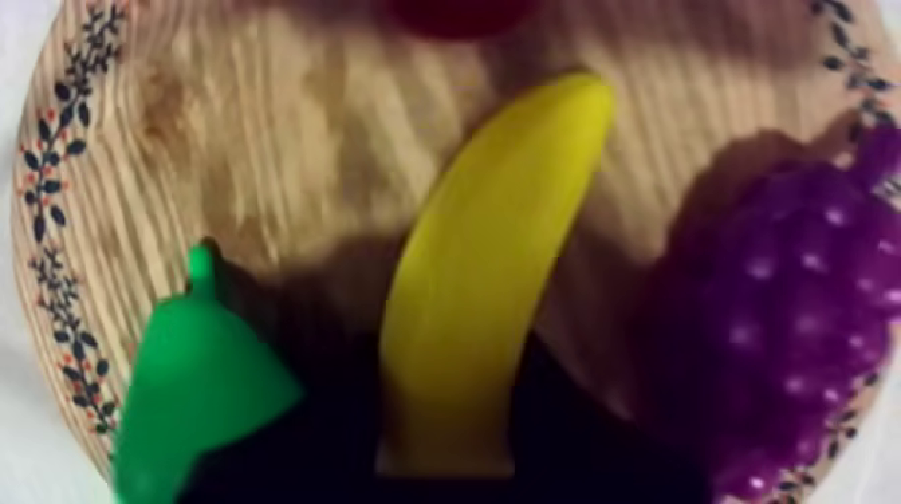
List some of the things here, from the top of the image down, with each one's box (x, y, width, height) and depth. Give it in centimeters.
- round wooden plate: [13, 0, 885, 473]; 12.7 cm
- red toy fruit: [638, 127, 263, 373]; 10.0 cm
- green toy pear: [114, 245, 192, 259]; 10.9 cm

